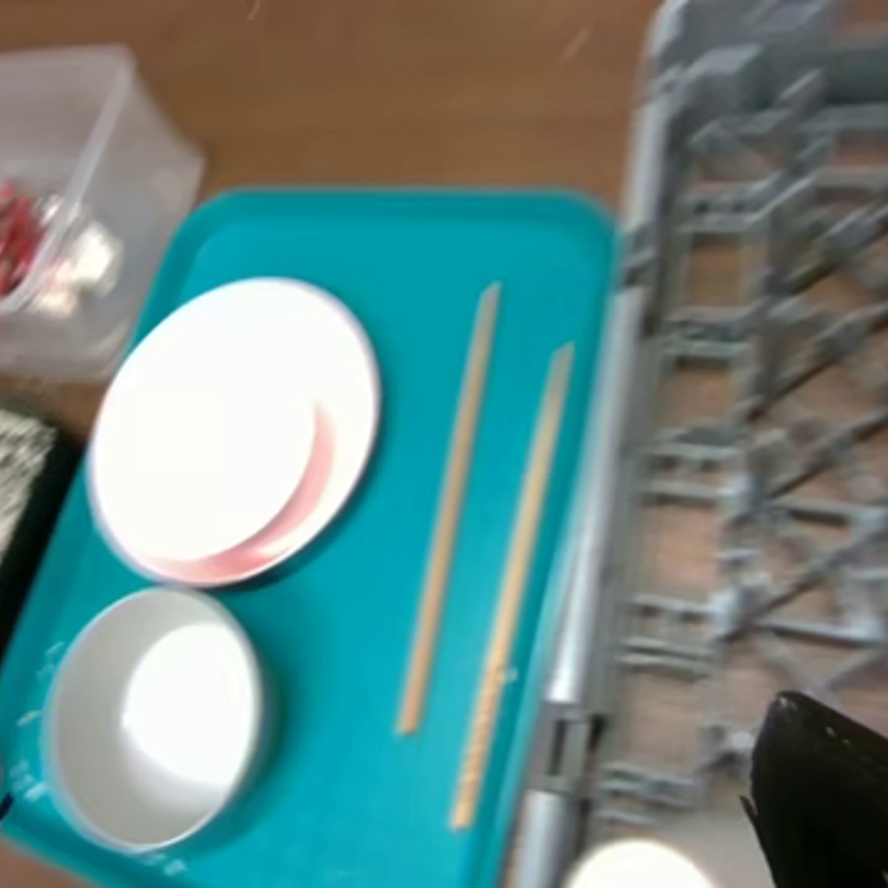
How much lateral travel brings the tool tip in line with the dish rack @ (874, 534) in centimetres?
20.8 centimetres to the right

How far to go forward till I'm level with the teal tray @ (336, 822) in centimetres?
Around 19.8 centimetres

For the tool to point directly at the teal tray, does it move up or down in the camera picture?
Down

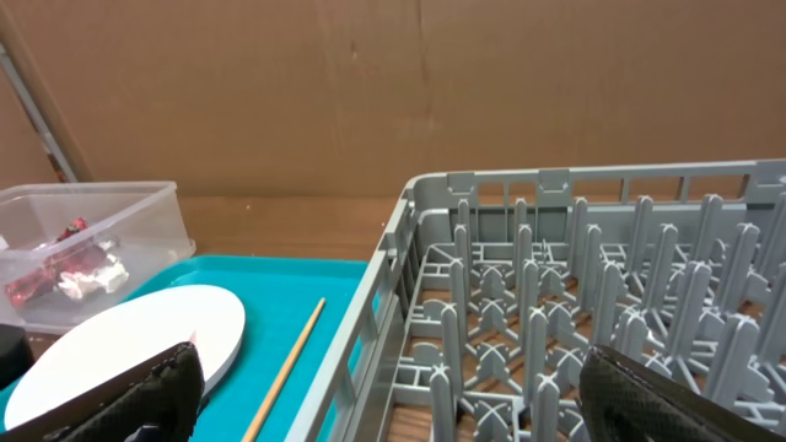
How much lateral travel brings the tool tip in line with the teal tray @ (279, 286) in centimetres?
12.7 centimetres to the left

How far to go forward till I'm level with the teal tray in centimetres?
Around 30.8 centimetres

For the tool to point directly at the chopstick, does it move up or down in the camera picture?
Down

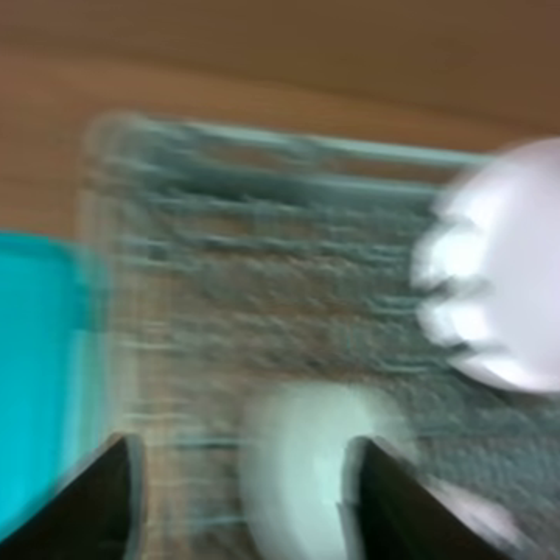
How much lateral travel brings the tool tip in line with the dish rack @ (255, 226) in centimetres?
0.9 centimetres to the right

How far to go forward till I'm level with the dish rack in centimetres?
Around 36.3 centimetres

